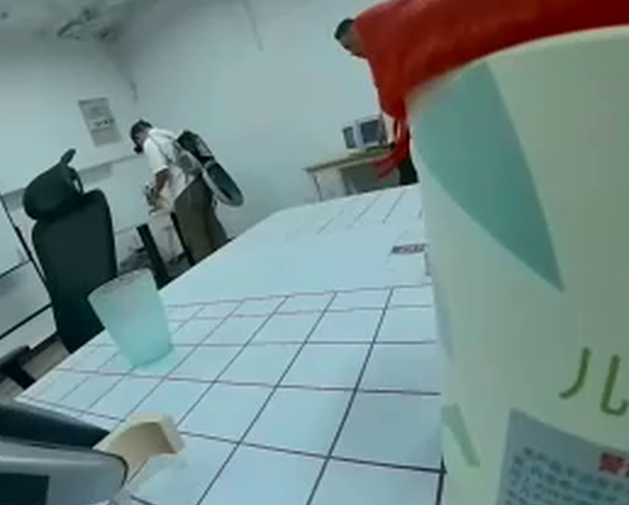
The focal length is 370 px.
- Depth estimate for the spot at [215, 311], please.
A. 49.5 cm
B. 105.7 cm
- A.
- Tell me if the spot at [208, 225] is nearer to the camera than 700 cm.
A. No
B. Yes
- B.
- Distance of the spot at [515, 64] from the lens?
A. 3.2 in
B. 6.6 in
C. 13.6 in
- A.
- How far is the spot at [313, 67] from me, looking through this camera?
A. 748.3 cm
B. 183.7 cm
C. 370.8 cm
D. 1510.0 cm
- C.
